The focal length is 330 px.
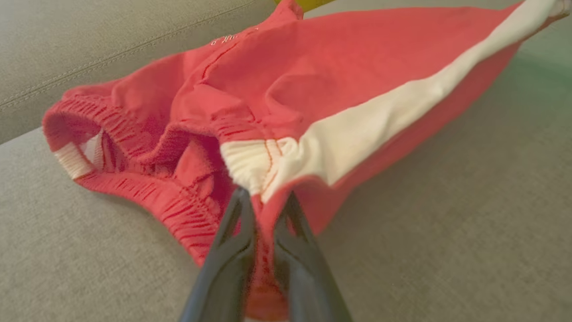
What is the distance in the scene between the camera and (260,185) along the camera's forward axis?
0.093 metres

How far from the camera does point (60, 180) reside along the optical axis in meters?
0.199

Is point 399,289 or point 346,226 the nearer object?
point 399,289

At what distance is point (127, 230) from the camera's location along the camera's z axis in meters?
0.168

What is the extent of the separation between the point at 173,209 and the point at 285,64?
6.06 inches

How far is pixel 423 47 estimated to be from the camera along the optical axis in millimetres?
257

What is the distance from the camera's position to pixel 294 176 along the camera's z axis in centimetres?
9.6

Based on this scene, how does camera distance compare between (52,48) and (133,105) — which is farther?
(52,48)

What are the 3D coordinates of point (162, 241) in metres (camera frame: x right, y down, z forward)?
(-0.064, 0.042, 0.163)

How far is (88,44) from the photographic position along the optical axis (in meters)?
0.399

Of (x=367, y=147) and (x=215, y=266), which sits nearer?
(x=215, y=266)

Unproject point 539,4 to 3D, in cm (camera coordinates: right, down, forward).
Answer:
(15.9, -9.8, 20.9)

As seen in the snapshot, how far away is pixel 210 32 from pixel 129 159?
36.7 cm

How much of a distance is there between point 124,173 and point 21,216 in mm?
75

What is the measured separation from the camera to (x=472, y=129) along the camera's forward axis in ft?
0.713

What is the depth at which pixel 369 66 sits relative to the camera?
0.249m

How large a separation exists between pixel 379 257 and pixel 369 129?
0.068 metres

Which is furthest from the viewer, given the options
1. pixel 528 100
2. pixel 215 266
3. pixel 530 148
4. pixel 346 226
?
pixel 528 100

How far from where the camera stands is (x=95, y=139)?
0.593 ft

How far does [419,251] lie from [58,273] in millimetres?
180

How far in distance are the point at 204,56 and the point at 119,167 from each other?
101mm

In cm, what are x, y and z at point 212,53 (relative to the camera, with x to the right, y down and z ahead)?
(-5.3, -7.7, 23.1)

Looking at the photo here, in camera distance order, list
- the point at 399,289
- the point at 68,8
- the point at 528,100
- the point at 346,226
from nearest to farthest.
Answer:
1. the point at 399,289
2. the point at 346,226
3. the point at 528,100
4. the point at 68,8
